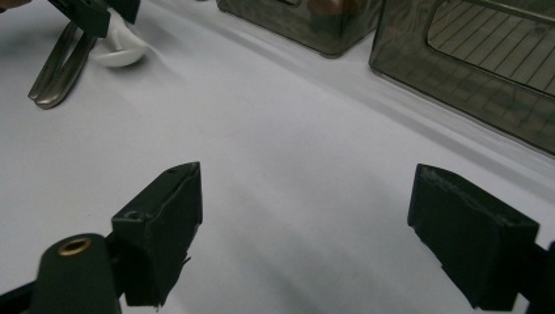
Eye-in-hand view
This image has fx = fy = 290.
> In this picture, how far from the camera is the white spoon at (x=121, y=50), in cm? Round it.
23 cm.
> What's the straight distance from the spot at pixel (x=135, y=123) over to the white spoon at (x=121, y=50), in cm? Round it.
8 cm.
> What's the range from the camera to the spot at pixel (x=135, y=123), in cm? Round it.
19 cm.
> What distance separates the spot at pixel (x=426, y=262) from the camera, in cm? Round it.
13 cm.
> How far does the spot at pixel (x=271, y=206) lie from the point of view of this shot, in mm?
147 mm.
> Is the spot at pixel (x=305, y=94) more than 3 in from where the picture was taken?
Yes.
